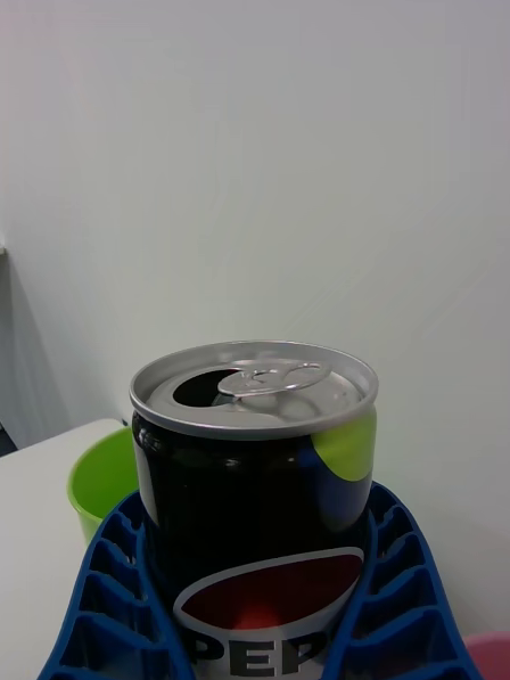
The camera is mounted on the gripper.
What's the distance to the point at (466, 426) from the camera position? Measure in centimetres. About 35.6 cm.
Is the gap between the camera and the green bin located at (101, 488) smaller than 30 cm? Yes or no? No.
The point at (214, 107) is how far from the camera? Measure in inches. About 18.4 in.
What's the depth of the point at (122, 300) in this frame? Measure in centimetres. About 77.3 cm.
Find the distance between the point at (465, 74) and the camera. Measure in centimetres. About 28.7 cm.
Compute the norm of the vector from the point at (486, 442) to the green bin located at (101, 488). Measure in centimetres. About 34.5 cm.
